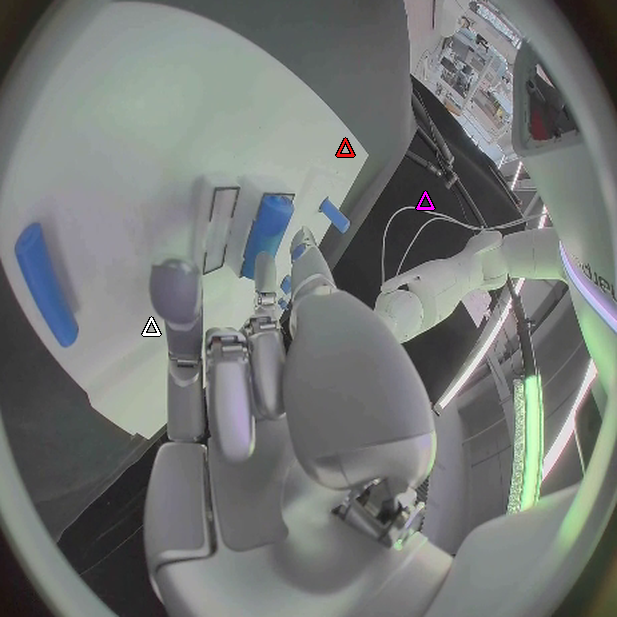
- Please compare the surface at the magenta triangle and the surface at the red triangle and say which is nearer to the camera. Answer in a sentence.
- Weighing the surface at the magenta triangle against the surface at the red triangle for camera distance, the nearer is the surface at the red triangle.
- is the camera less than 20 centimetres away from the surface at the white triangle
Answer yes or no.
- Yes
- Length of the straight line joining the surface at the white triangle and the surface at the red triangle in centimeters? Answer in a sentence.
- The straight-line distance between the surface at the white triangle and the surface at the red triangle is 25.2 centimetres.
